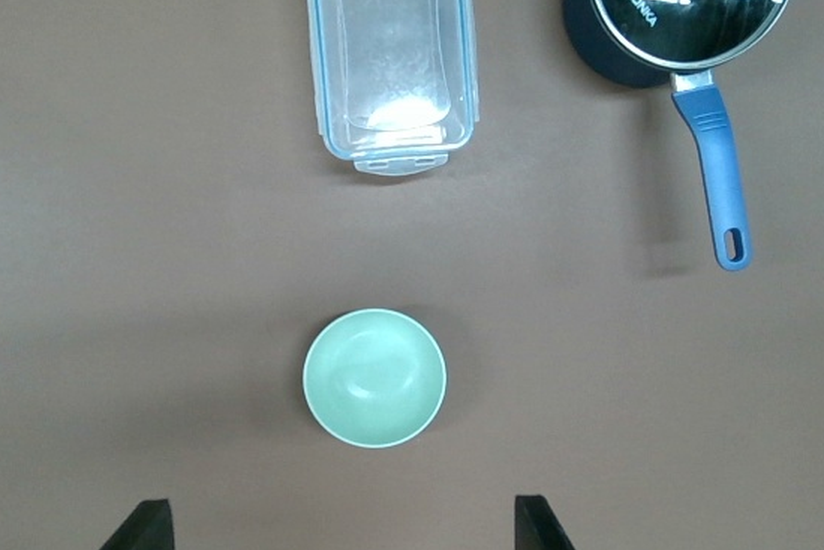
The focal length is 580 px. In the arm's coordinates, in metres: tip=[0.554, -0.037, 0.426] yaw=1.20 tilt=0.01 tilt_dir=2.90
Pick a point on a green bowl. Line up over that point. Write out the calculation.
Green bowl: pixel (373, 375)
Where the gripper would land: (368, 313)
Error right in the image ≈ 0.004 m
Error up in the image ≈ -0.066 m
Image right, in the arm's axes = (cos(yaw), sin(yaw)) = (cos(1.20), sin(1.20)) = (0.362, 0.932)
Image up, in the arm's axes = (-sin(yaw), cos(yaw)) = (-0.932, 0.362)
Move = error right × image right + error up × image up = 0.004 × (0.362, 0.932) + (-0.066) × (-0.932, 0.362) = (0.063, -0.020) m
Goal = tip + move = (0.554, -0.037) + (0.063, -0.020) = (0.617, -0.057) m
Distance to move = √(0.063² + (-0.020)²) = 0.066 m
Lined up to begin with (within 0.02 m)? 0.066 ≥ 0.02, so no
